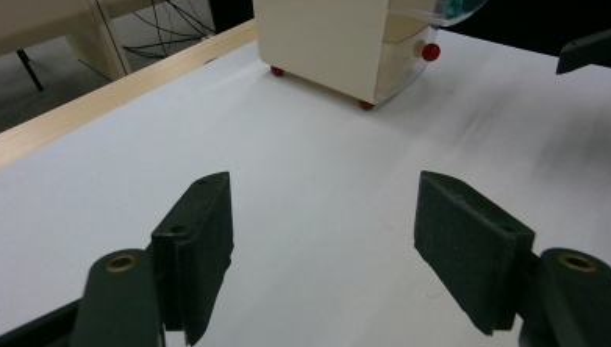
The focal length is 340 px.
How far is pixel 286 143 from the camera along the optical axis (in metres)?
0.336

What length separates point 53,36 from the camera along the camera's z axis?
1.357 m

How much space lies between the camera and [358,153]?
0.324 m

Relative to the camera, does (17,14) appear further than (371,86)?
Yes

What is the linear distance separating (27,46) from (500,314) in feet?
5.803

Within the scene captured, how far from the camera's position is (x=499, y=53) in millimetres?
458

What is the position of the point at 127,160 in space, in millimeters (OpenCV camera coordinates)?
(-173, -13, 323)

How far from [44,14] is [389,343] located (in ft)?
5.575

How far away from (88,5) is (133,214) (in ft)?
5.051

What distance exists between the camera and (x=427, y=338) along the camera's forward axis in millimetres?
210

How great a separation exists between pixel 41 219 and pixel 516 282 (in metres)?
0.332

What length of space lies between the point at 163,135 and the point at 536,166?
0.360 metres

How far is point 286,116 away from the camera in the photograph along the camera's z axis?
0.366 meters

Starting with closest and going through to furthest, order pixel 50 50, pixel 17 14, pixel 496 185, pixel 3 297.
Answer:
1. pixel 3 297
2. pixel 496 185
3. pixel 17 14
4. pixel 50 50

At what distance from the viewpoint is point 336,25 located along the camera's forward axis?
317 millimetres

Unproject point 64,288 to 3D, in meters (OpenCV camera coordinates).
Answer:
(-0.169, 0.081, 0.233)

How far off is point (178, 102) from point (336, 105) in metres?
0.181

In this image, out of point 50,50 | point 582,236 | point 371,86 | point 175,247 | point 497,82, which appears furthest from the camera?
point 50,50

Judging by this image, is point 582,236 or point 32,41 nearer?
point 582,236

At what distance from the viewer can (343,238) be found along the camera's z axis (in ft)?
0.852

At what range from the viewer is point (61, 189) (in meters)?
0.296

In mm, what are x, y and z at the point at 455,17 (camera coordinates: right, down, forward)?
(117, -122, 267)

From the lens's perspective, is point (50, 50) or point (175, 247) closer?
point (175, 247)
